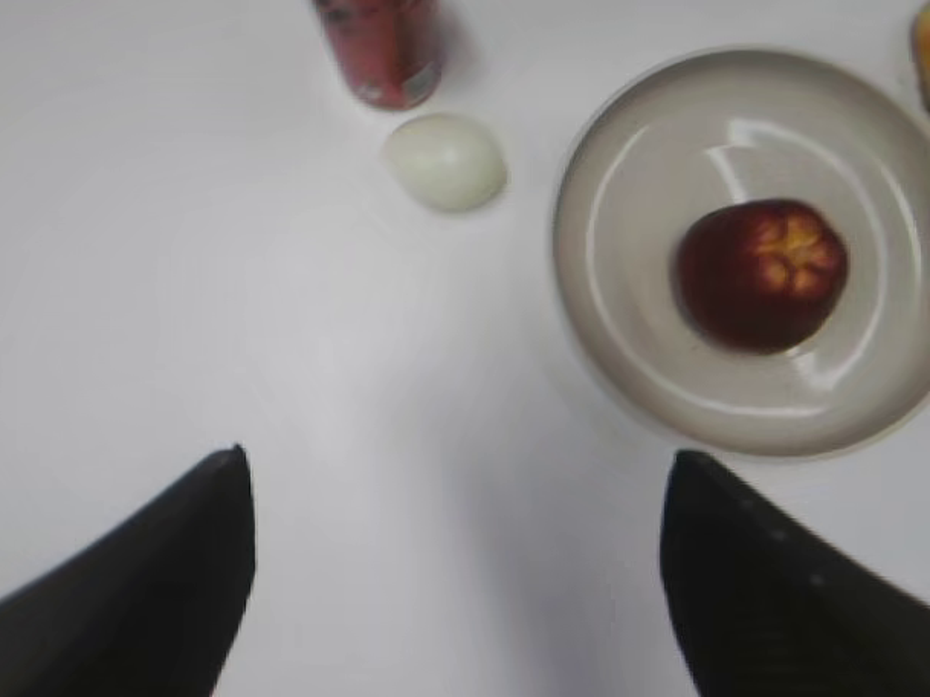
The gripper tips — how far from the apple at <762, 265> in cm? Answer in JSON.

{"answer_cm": 26.3}

